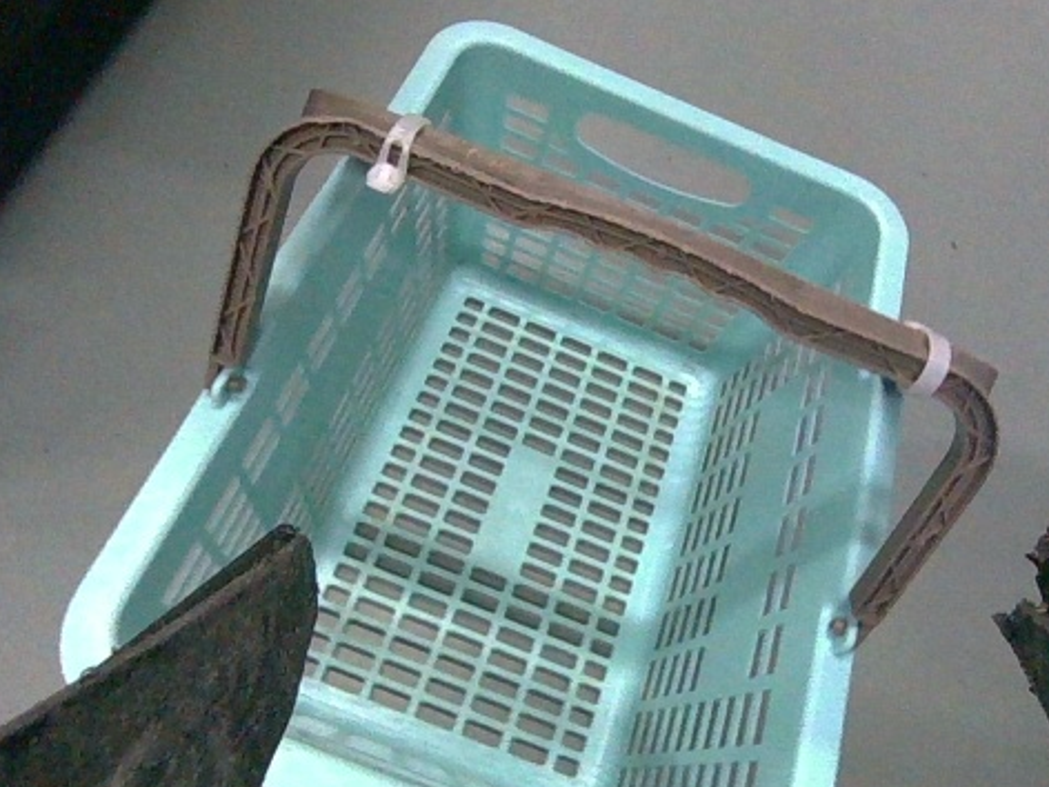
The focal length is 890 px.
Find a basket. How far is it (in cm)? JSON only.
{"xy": [563, 396], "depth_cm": 58.6}
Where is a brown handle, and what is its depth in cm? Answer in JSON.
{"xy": [454, 165], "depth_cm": 29.1}
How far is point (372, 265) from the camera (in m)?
0.439
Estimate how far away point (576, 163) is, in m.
0.529
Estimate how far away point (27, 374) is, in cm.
51.9
